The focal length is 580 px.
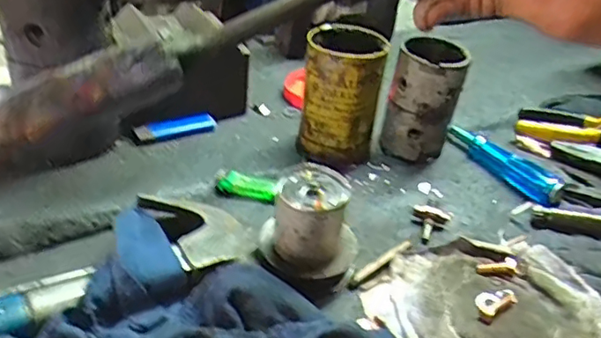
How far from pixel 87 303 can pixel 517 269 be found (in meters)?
0.314

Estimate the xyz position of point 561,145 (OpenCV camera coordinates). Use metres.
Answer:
(0.273, -0.024, 0.607)

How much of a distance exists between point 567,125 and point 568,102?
7.7 centimetres

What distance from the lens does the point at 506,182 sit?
55.9cm

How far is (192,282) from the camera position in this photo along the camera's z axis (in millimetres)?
408

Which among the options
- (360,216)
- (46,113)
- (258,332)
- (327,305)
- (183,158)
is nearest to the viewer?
(46,113)

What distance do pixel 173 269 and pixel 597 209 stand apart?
37.2 centimetres

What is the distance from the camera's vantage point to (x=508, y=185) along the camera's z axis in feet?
1.822

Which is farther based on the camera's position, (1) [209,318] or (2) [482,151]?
(2) [482,151]

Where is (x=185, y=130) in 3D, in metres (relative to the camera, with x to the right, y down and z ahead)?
(-0.116, -0.039, 0.586)

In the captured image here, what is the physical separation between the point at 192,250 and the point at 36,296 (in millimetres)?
106

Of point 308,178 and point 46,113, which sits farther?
point 308,178

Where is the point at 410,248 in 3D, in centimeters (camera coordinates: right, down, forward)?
(8.9, 6.4, 46.9)

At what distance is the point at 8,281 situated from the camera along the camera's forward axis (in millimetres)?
412

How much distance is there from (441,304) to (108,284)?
0.232 meters

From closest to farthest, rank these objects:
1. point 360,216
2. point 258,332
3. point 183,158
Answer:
point 258,332, point 360,216, point 183,158

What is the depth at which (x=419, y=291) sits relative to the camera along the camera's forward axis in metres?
0.425

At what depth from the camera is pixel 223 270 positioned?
40.5 cm

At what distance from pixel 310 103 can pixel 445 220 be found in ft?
0.532

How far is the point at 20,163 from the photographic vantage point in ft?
1.716

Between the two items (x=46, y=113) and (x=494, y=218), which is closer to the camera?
(x=46, y=113)

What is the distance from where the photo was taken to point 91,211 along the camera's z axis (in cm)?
48.4

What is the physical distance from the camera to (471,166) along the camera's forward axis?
590 mm
